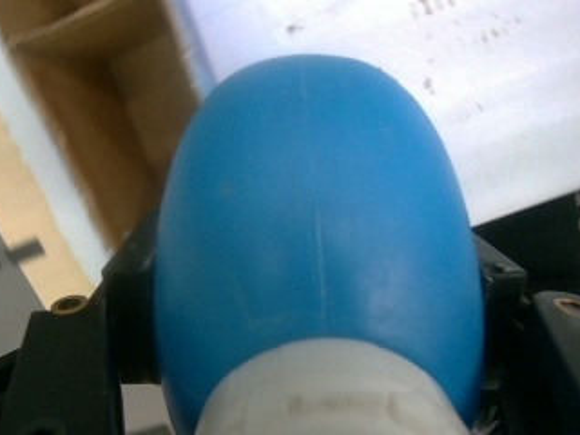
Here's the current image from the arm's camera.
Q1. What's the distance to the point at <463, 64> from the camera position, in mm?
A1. 398

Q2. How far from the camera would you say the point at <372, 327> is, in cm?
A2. 6.2

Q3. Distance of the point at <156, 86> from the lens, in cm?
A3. 37.8

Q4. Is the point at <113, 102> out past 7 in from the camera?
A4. Yes

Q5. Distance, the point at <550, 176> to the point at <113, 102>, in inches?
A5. 17.8

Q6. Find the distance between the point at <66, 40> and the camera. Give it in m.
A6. 0.250

